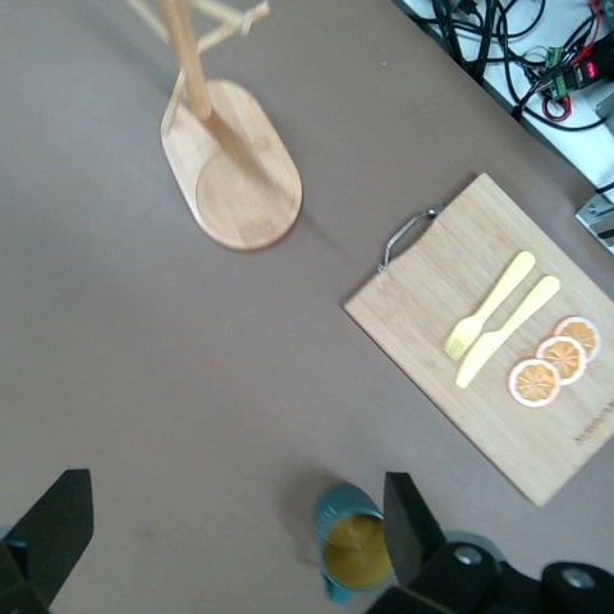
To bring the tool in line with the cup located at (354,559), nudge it right.
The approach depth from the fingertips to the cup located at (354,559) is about 0.329 m.
